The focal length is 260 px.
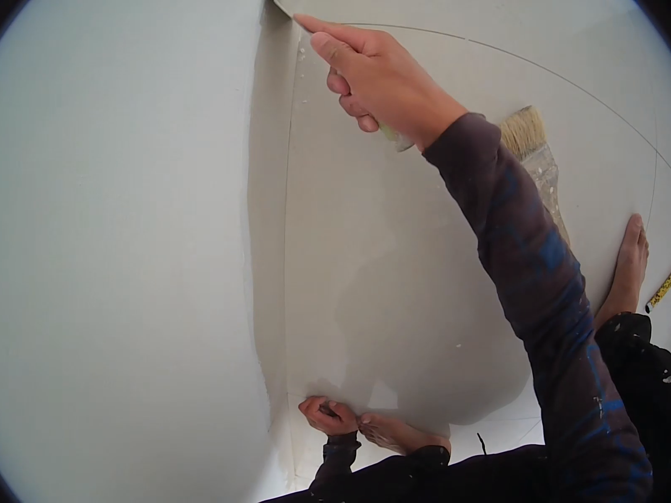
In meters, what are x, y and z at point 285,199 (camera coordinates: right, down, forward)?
(-0.061, -0.064, 0.305)

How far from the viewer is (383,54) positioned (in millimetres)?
133

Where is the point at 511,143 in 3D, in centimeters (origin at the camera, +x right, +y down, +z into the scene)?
(18.1, -11.3, 20.3)

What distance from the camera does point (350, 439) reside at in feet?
1.352

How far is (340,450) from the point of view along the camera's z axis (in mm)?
384

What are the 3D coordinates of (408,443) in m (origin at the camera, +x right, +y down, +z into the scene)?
(0.144, 0.375, 0.386)

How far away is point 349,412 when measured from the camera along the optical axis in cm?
41.5

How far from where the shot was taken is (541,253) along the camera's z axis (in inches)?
5.95

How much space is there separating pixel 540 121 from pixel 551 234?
0.145m

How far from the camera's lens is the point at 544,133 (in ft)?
0.626

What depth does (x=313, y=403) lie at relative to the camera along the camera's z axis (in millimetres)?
409

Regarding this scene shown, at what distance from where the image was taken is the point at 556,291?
151 mm

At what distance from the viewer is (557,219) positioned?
22.2 cm

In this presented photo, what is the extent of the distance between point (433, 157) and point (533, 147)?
0.145 m
